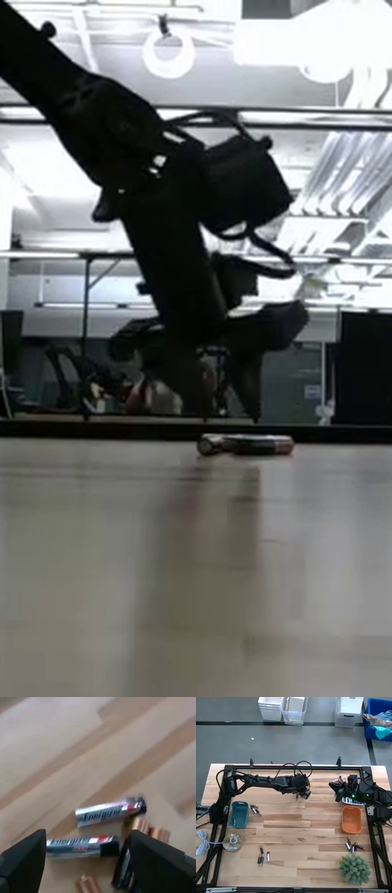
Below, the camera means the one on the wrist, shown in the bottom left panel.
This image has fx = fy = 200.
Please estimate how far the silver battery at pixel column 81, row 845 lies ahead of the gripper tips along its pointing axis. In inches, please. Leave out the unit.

0.5

